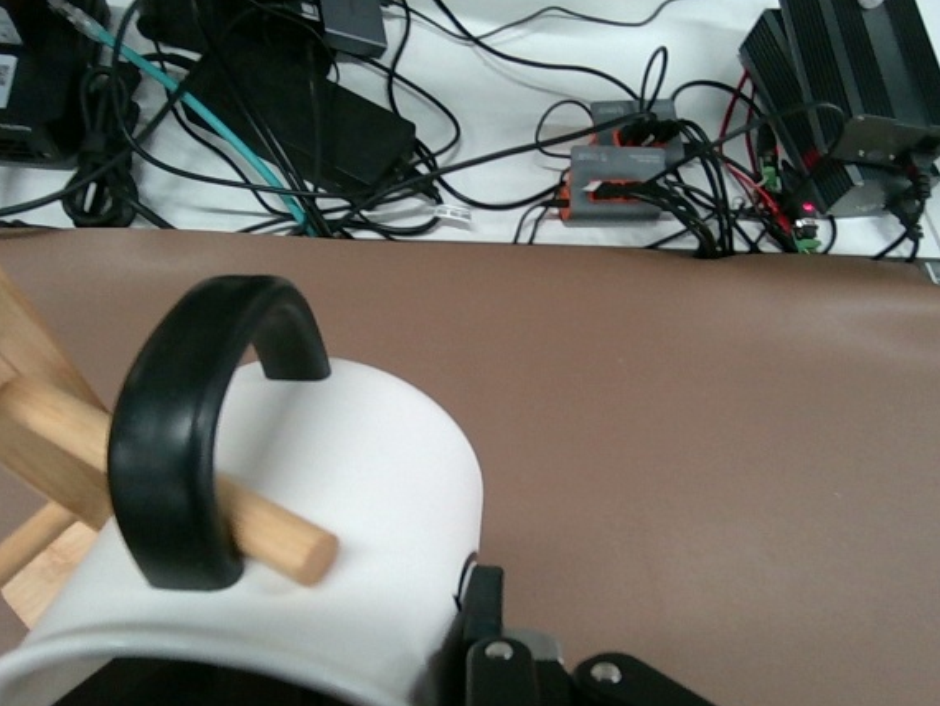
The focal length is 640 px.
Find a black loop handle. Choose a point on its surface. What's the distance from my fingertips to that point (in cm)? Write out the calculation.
Where the fingertips would meet: pixel (459, 626), depth ≈ 16.4 cm
Black loop handle: pixel (162, 426), depth ≈ 8.9 cm
Forward = object depth - fingertip depth = 8.9 - 16.4 = -7.5 cm
Right of the fingertips ≈ -3.7 cm
Down from the fingertips ≈ -5.6 cm
Straight-line distance = √(forward² + right² + down²) = √((-7.5)² + (-3.7)² + (-5.6)²) = 10.1 cm
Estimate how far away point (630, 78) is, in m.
0.692
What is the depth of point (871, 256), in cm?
66.7
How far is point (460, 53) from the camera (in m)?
0.649
